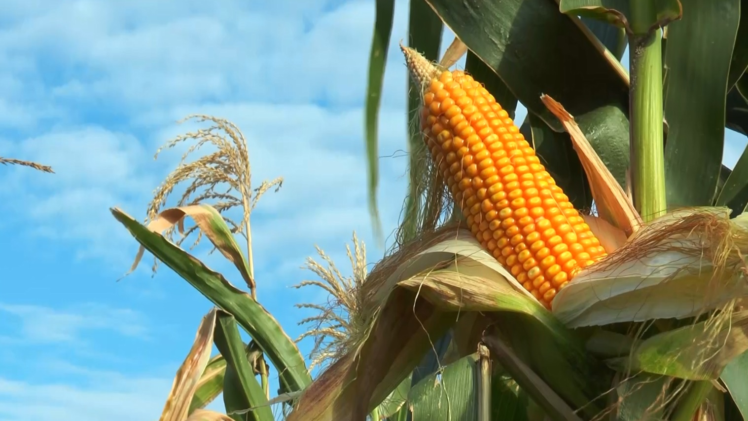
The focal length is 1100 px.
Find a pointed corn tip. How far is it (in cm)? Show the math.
Location: (418, 66)
Edge pixels: (400, 41), (430, 80)
Apparent span = √((430 - 400)² + (80 - 41)²) = 49 px
True span ≈ 3.1 cm
Distance = focal length × true span / apparent span = 1100 × 3.1 / 49 = 69.6 cm
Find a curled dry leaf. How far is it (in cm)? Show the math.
Location: (598, 175)
Edge pixels: (545, 95), (633, 232)
Apparent span = √((633 - 545)² + (232 - 95)²) = 163 px
True span ≈ 9.8 cm
Distance = focal length × true span / apparent span = 1100 × 9.8 / 163 = 66.1 cm
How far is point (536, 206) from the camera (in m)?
0.636
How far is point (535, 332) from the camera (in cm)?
61.0
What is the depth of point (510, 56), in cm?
73.6
